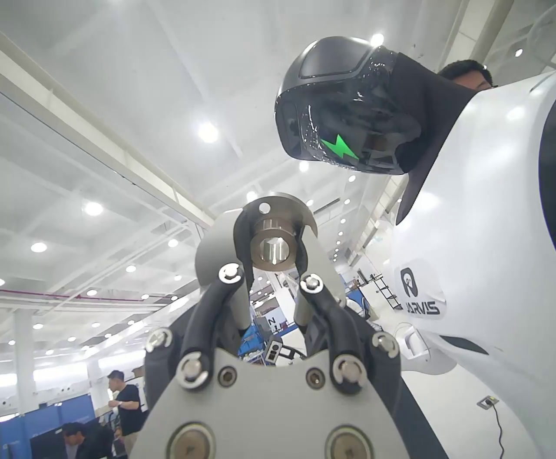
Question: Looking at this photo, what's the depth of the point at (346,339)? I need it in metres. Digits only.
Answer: 0.07

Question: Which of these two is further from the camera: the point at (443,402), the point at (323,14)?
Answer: point at (323,14)

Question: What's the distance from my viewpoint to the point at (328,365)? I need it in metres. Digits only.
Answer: 0.06

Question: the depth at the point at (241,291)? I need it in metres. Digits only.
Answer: 0.09

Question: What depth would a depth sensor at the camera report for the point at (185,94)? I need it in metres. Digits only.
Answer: 3.38

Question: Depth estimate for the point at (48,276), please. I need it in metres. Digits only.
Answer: 5.03

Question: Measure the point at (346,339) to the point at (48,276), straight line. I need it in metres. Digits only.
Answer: 7.74

